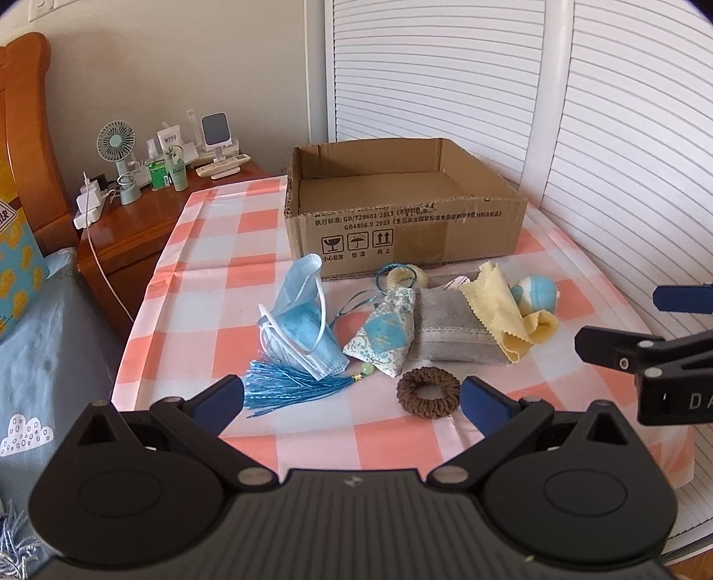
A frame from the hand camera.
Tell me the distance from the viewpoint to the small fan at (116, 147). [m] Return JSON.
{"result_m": 0.58}

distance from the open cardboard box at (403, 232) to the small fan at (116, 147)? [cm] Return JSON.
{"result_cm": 72}

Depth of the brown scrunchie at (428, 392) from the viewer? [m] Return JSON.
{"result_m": 0.24}

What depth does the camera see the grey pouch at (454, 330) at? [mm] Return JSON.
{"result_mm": 262}

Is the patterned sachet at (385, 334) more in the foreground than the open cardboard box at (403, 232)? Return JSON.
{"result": true}

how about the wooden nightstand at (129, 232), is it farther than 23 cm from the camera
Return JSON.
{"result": true}

